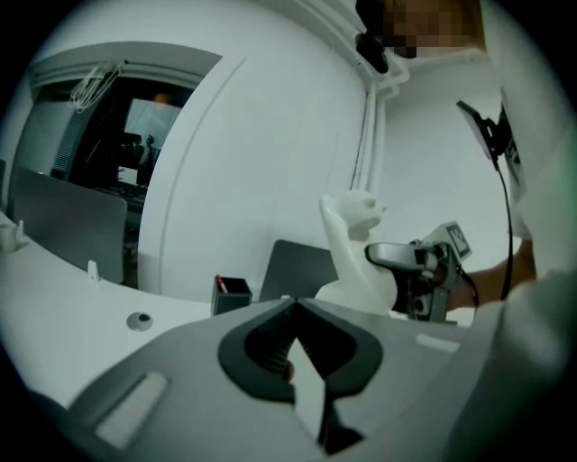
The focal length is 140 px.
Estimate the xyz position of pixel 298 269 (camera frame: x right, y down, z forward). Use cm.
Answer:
(2.8, 13.7, 46.5)

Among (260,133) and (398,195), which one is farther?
(398,195)

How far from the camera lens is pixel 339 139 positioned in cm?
82.4

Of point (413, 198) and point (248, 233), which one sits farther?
point (413, 198)

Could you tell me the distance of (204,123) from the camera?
423mm

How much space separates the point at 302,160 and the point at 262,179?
26.3 cm

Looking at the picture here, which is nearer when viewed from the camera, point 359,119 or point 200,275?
point 200,275

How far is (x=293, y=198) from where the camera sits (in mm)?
712

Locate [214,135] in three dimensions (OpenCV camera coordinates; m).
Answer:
(-0.323, -0.399, 0.460)

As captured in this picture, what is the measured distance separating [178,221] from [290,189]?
536 mm

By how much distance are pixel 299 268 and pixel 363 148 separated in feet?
3.407

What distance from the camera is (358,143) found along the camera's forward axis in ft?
3.068

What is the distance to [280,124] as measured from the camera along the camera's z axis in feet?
1.972

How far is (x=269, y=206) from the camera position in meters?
0.647

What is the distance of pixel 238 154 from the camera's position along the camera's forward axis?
0.530 meters

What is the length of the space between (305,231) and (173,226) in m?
0.646

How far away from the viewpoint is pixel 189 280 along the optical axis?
1.625ft
